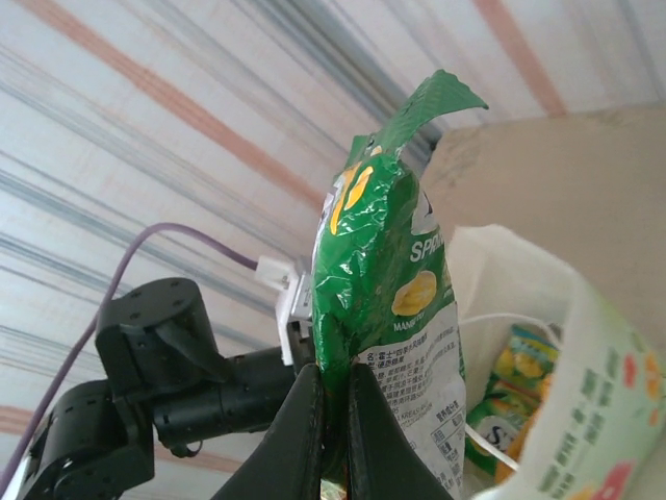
Of the spot at <77, 406> and the spot at <415, 257>, which is a longer way from the camera?
(A) the spot at <415, 257>
(B) the spot at <77, 406>
B
What's the distance to the spot at <74, 405> from the camera position?
(A) 59.4 cm
(B) 29.3 cm
B
The spot at <50, 255>: more than 90 cm from the lens or not?
(A) Yes
(B) No
B
need distance the spot at <415, 257> to the spot at <77, 406>
(A) 114.0 cm
(B) 46.4 cm
(C) 29.6 cm
(D) 72.8 cm
C
Which is closest to the camera between the spot at <271, 127> and the spot at <277, 359>?
(A) the spot at <277, 359>
(B) the spot at <271, 127>
A
Camera distance of the spot at <198, 84>?
(A) 39.4 cm
(B) 65.6 cm
B
distance from the spot at <277, 359> to the spot at <50, 255>?
(A) 45.8 cm
(B) 24.7 cm
A
